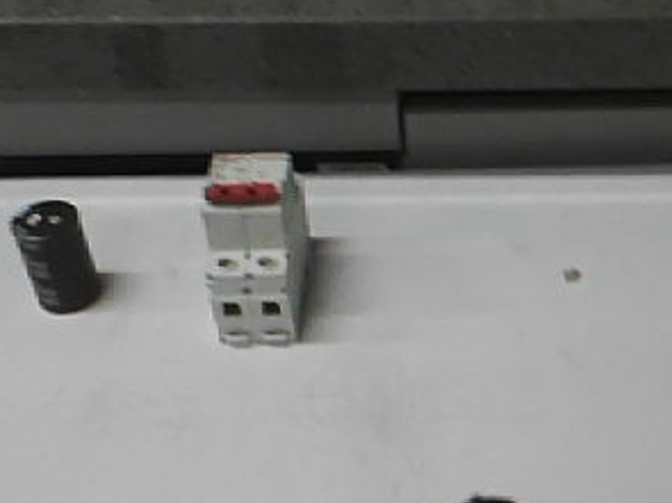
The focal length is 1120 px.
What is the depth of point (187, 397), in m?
0.496
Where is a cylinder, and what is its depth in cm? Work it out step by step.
Location: (46, 228)
Opposite edges: (39, 204), (74, 310)
Size in pixels = √((74 - 39)² + (310 - 204)²) = 112 px
Actual size ≈ 5.3 cm
Depth = focal length × actual size / size in pixels = 1120 × 5.3 / 112 = 53.0 cm
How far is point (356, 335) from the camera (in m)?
0.527
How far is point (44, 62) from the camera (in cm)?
57.6
